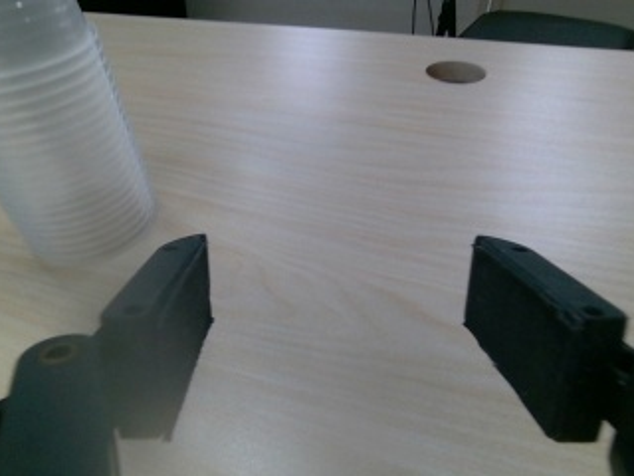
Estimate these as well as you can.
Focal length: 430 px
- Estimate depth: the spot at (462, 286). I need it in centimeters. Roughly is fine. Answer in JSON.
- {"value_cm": 20}
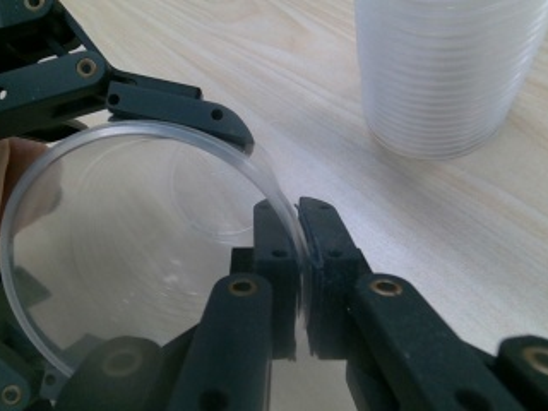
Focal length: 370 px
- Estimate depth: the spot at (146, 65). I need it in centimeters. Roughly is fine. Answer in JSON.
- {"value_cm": 28}
